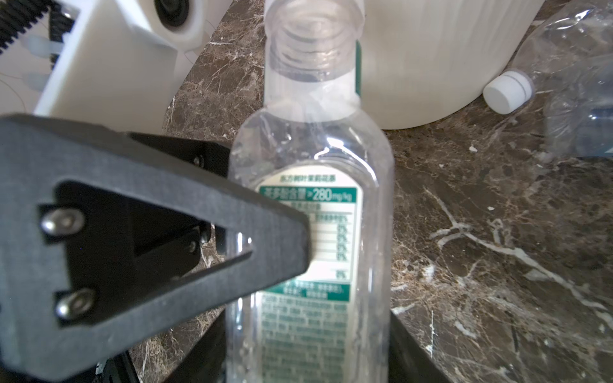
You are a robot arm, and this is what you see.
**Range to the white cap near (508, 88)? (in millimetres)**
188 mm, roughly.

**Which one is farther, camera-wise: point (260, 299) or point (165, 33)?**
Farther: point (165, 33)

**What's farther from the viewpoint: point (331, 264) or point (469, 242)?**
That's point (469, 242).

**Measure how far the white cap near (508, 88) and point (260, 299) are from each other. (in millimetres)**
I get 254 mm.

